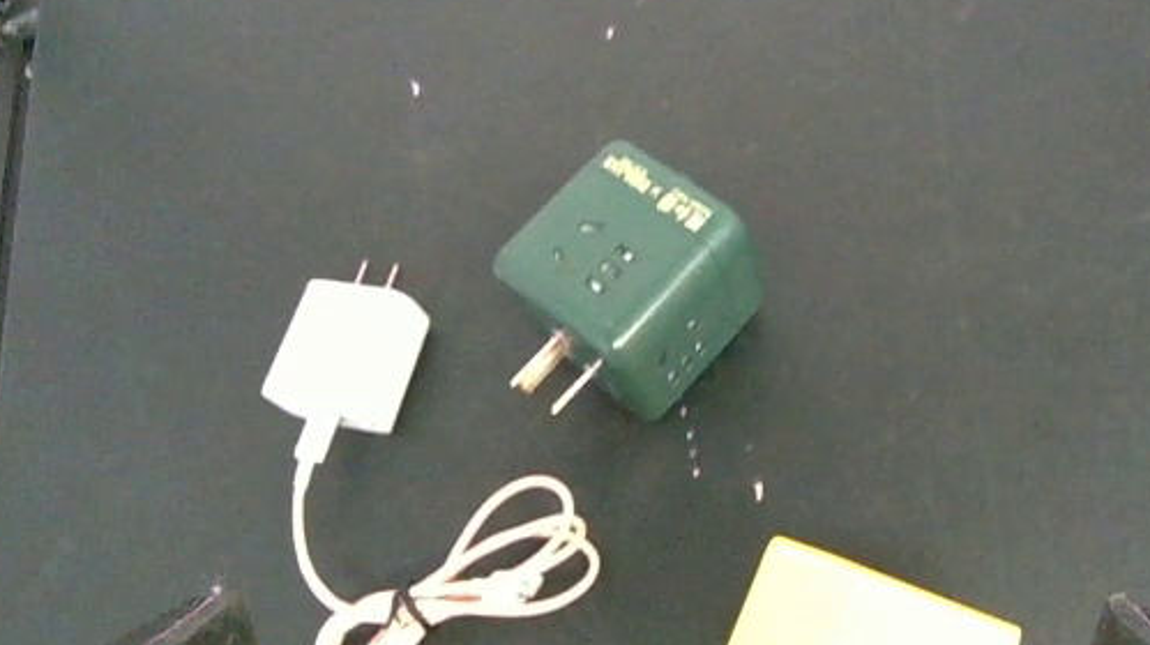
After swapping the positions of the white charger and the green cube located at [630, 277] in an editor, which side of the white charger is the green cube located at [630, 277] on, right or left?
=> Left.
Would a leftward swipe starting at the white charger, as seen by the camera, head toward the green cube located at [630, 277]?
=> No.
